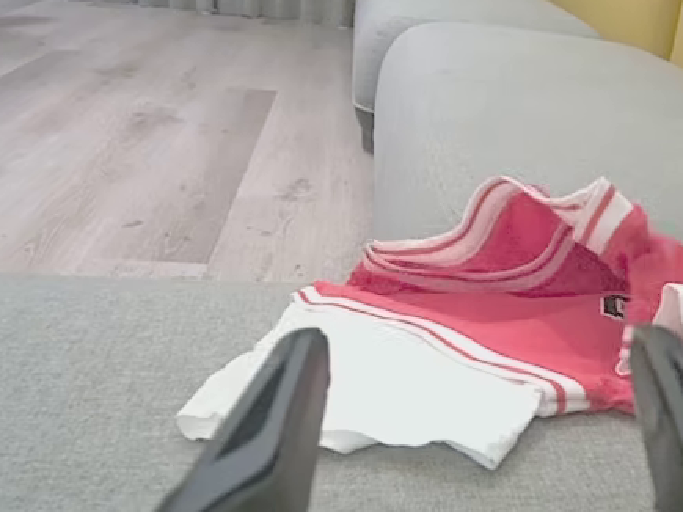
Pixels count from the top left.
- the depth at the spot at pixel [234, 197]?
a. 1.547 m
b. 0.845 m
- a
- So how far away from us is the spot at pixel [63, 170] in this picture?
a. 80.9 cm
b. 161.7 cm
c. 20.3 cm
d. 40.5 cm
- b
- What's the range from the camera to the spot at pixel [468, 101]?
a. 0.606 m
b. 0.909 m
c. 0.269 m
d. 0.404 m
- b
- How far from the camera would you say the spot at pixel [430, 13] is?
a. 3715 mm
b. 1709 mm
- b
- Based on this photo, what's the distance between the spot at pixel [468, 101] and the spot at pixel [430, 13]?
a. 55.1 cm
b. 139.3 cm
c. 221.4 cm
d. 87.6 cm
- d
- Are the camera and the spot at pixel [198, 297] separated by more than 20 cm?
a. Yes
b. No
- a
